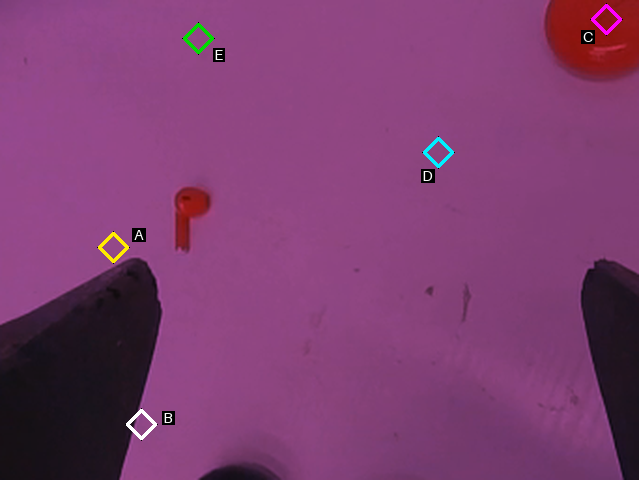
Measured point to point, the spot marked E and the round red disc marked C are 22 centimeters apart.
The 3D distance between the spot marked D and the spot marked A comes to 18 centimeters.
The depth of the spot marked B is 35 centimeters.
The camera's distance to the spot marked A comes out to 39 centimeters.
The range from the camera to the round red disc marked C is 28 centimeters.
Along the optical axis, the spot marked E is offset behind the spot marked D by 8 centimeters.
